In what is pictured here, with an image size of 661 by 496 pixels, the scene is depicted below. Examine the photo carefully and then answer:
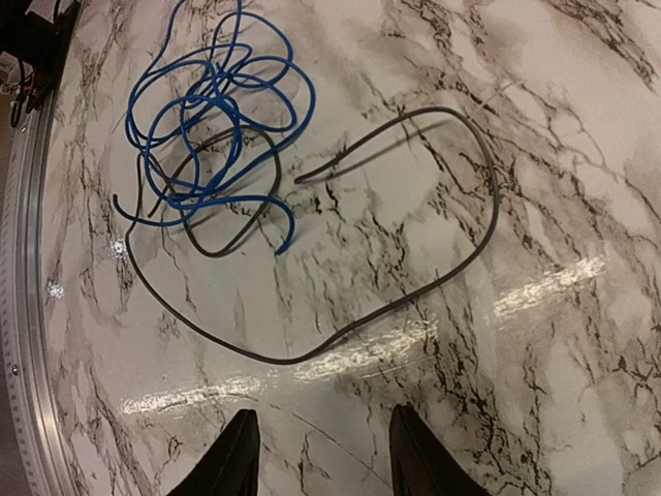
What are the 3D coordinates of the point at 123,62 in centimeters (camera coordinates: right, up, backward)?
(-15.9, 14.6, -22.9)

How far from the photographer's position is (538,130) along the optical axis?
107 mm

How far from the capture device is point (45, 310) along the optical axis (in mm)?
210

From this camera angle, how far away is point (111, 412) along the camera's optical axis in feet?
0.54

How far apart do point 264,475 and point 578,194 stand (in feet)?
0.52

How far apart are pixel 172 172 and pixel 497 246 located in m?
0.15

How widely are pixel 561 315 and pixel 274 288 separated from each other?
0.10m

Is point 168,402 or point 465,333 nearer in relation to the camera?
point 465,333

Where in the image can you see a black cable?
(458, 269)

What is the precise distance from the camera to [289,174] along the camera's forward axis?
143mm

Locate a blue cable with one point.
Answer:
[207,103]

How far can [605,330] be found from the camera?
0.288 feet

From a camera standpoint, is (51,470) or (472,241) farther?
(51,470)

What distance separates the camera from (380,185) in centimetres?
12.7

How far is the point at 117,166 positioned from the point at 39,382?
0.18 metres

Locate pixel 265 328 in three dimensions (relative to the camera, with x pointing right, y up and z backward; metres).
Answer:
(-0.022, -0.032, -0.134)

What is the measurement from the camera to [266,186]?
0.15 m

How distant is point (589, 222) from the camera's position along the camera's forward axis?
9.6cm

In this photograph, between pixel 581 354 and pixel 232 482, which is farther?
pixel 581 354
